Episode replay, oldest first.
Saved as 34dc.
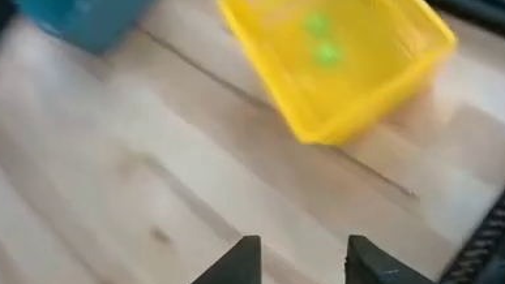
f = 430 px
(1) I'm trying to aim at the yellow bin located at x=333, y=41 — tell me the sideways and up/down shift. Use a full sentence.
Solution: Pointing the fingers straight at the yellow bin located at x=333, y=41 calls for a shift of 3.9 centimetres right and 4.9 centimetres up.
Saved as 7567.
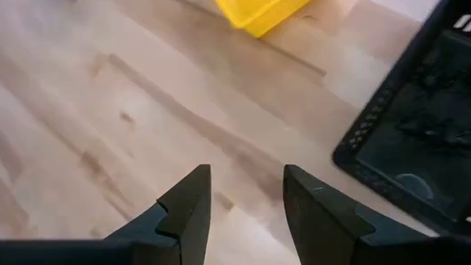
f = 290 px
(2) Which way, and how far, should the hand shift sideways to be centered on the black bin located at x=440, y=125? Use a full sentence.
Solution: The lateral shift required before the jaws line up with the black bin located at x=440, y=125 is 15.4 centimetres right.
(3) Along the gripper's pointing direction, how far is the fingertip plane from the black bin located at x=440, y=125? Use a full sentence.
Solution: Measured along the approach axis, the fingertips are short of the black bin located at x=440, y=125 by 11.4 centimetres.
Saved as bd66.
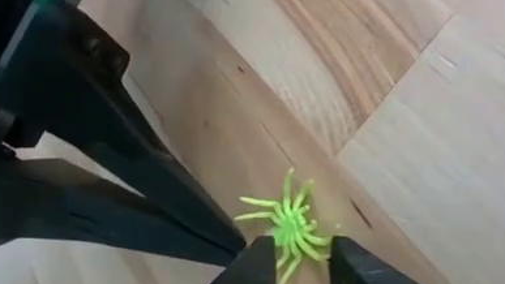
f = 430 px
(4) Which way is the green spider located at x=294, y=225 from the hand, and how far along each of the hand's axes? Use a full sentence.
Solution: The TCP reaches the green spider located at x=294, y=225 after a tool-frame translation of 0.4 centimetres left, 0.5 centimetres up and 1.2 centimetres forward.
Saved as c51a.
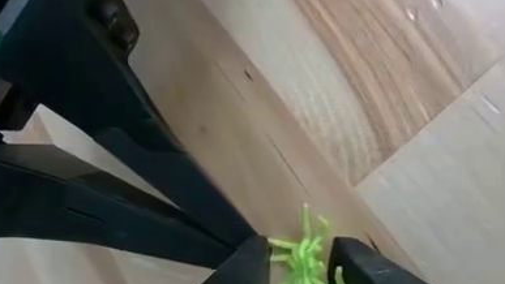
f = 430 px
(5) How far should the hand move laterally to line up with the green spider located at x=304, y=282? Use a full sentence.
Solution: To be in line with the green spider located at x=304, y=282, the fingertips should slide 0.2 centimetres left.
